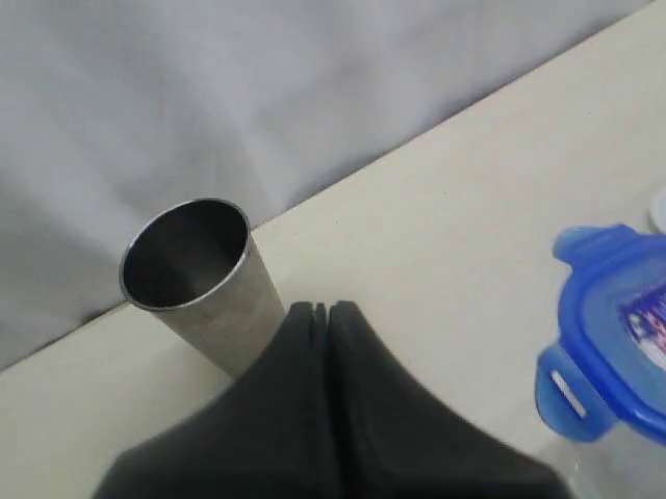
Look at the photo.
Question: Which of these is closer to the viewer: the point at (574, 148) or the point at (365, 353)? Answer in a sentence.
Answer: Pretty sure it's the point at (365, 353).

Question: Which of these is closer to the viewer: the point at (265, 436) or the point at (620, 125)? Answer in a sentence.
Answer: Pretty sure it's the point at (265, 436).

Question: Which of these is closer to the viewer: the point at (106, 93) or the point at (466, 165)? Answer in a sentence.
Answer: Pretty sure it's the point at (106, 93).

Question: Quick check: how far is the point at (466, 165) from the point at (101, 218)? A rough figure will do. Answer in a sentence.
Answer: That's roughly 35 cm.

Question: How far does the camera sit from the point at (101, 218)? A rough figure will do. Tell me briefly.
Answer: About 46 cm.

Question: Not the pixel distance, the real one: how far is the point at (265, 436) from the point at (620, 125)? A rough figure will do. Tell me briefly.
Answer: Straight line: 53 cm.

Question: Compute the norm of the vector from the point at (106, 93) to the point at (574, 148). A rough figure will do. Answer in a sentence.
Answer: That's roughly 42 cm.

